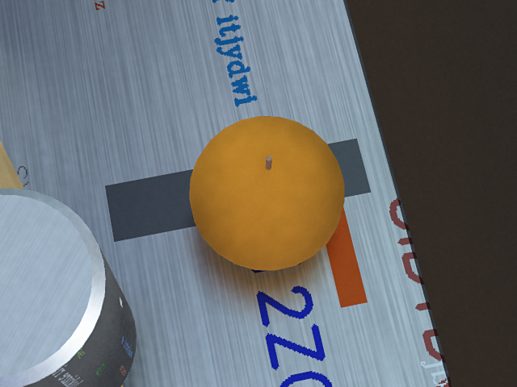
[request] What is the direct line distance between the point at (371, 33) and the point at (243, 214) in metres? Number only.
[reply] 0.722
[request] Pick the farther one: the point at (371, 33) or the point at (86, 24).
[reply] point at (371, 33)
[request] Distance of the point at (221, 180) from the lens in metres? Number only.
[reply] 0.405
[request] Please determine how far apart the point at (221, 180) and the point at (156, 151) are. Give it in metres. Number only.
[reply] 0.078
[request] Is the point at (11, 385) nearer to the camera than the point at (156, 151), or the other way round?
[reply] point at (11, 385)
[request] What is the distance between the camera and the point at (243, 214) in metres? Number only.
[reply] 0.401
[request] what depth is the point at (325, 192) at
Give it in metres. Number only.
[reply] 0.408
